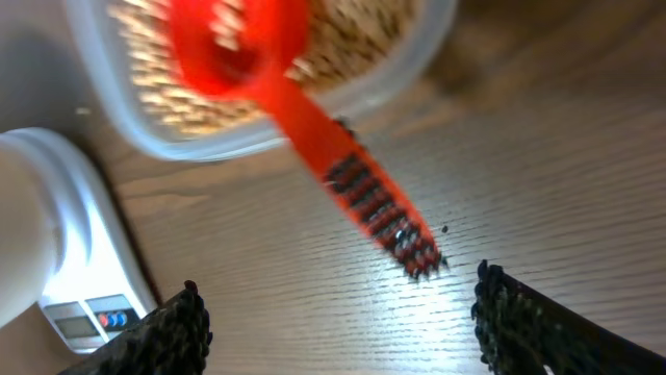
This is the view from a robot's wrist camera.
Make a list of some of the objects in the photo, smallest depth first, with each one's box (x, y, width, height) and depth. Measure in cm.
1. brown grain: [109, 0, 311, 139], 14.3 cm
2. red plastic scoop: [169, 0, 276, 277], 15.1 cm
3. clear plastic container: [67, 0, 390, 161], 15.9 cm
4. white kitchen scale: [0, 128, 157, 225], 29.5 cm

